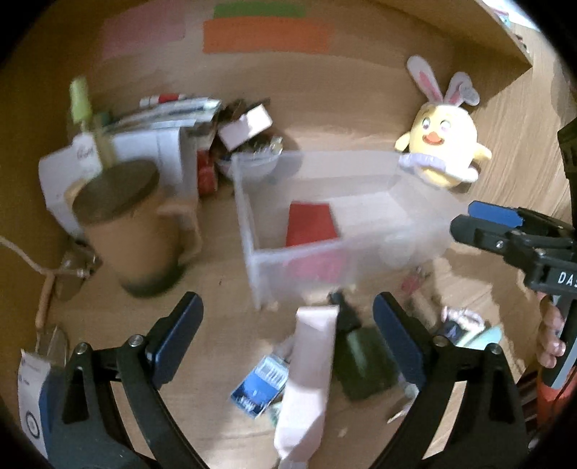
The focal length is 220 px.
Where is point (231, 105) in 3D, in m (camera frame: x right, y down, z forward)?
(-0.087, -0.195, 0.290)

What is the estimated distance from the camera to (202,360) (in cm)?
15.4

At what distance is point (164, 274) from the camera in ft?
0.604

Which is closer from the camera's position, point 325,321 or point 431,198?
point 325,321

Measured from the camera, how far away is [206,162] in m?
0.268

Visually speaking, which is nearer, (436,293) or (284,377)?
(284,377)

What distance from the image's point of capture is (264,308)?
0.197 meters

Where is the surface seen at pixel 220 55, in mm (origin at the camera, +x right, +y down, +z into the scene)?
(-104, -275, 248)

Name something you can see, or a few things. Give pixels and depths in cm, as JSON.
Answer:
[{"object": "blue circuit board", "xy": [261, 384], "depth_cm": 13.9}, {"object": "pale pink tube", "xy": [310, 375], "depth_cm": 13.0}, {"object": "dark green bottle", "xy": [364, 355], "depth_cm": 13.1}]

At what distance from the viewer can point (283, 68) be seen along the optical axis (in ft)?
0.944

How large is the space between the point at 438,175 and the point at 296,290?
0.348 meters

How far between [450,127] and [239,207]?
39.5 cm

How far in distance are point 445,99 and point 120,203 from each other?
0.541 meters

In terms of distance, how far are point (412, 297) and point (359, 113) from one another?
1.155 feet

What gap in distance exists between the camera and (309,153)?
0.269 meters

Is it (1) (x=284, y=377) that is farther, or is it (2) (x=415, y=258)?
(2) (x=415, y=258)

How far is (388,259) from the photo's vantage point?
0.203 metres

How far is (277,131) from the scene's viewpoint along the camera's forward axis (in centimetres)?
36.6
